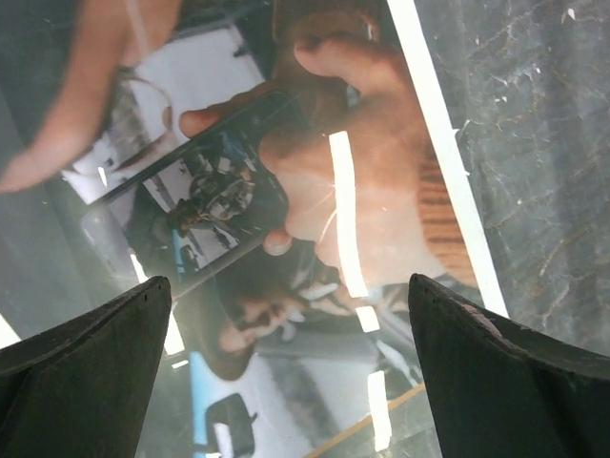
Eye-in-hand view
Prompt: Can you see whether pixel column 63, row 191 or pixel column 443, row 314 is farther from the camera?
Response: pixel column 63, row 191

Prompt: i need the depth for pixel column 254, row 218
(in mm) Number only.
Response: 241

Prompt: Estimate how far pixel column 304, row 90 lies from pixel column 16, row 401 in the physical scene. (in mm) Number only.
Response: 205

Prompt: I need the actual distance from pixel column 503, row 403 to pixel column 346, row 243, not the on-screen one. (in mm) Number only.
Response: 183

